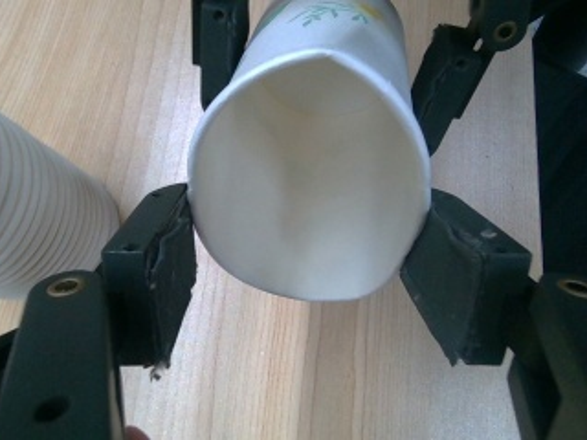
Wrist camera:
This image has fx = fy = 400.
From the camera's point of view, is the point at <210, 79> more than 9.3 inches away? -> nope
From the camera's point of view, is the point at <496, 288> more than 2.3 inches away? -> yep
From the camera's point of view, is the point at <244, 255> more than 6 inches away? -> nope
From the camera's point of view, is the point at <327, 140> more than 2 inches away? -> yep
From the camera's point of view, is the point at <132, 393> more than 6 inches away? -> yep
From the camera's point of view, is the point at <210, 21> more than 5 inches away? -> nope
